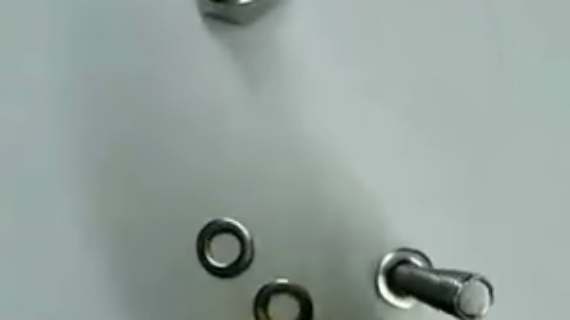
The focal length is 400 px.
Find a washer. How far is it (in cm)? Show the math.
Location: (218, 228)
Edge pixels: (225, 218), (225, 277)
Apparent size = 277 - 218 = 59 px
True size ~ 1.9 cm
Distance from the camera = focal length * true size / apparent size = 400 * 1.9 / 59 = 12.9 cm
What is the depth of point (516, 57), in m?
0.148
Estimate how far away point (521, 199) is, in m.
0.135
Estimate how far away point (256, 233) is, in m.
0.129
